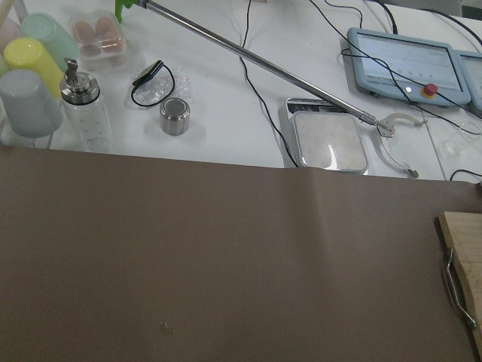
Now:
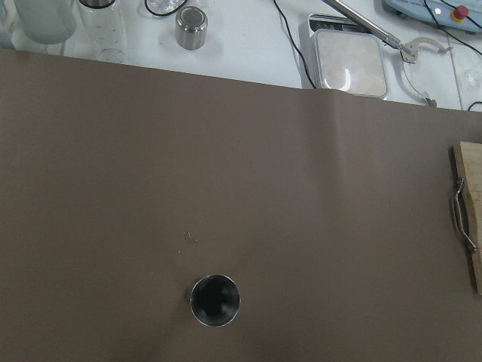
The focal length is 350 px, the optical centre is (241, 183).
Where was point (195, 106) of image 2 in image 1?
[175, 190]
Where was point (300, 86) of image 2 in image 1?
[282, 164]
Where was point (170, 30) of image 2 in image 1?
[155, 119]
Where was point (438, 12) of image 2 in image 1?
[409, 90]
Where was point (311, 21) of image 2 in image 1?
[289, 104]
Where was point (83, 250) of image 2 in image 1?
[51, 350]
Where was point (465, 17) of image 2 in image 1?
[435, 93]
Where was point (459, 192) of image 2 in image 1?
[450, 264]
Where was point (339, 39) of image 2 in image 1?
[316, 119]
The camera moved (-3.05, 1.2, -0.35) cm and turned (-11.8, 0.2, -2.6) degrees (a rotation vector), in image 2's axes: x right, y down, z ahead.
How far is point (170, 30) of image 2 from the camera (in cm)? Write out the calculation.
Same point in image 1: (155, 119)
Lens distortion: small
With the camera's turn undone = (155, 119) rotated by (11.8, -0.2, 2.6) degrees = (153, 36)
Shift in x = 153 − 170 = -17 px
Pixels from centre = 153 − 241 = -88 px
Depth = (focal length × move right − pixels from centre × move ahead) / shift = (350 × (-3.05) − (-88) × (-0.35)) / (-17) = (-1067.5 − 30.8) / (-17) = -1098.3 / (-17) = 64.6 cm
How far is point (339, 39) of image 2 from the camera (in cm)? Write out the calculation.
Same point in image 1: (316, 119)
Lens distortion: small
With the camera's turn undone = (316, 119) rotated by (11.8, -0.2, 2.6) degrees = (324, 44)
Shift in x = 324 − 339 = -15 px
Pixels from centre = 324 − 241 = 83 px
Depth = (focal length × move right − pixels from centre × move ahead) / shift = (350 × (-3.05) − 83 × (-0.35)) / (-15) = (-1067.5 − (-29.05)) / (-15) = -1038.45 / (-15) = 69.2 cm
